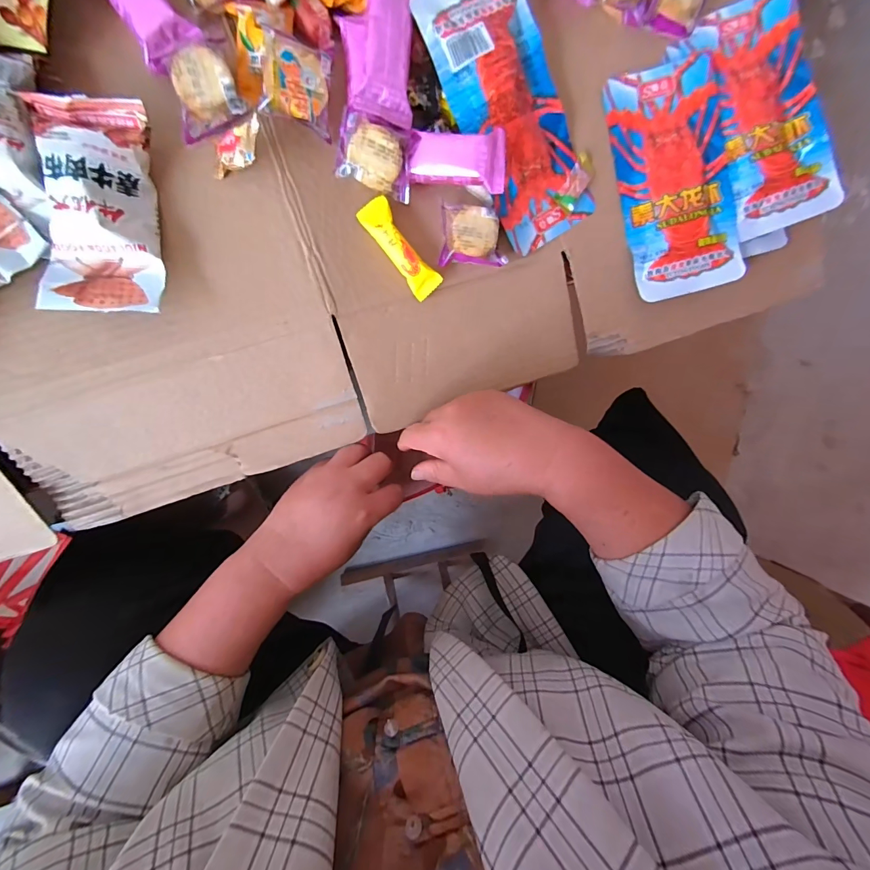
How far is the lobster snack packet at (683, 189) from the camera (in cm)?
35.2
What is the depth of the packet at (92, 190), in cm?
26.9
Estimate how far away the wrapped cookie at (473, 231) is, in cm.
32.8
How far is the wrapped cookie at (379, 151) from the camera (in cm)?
30.2
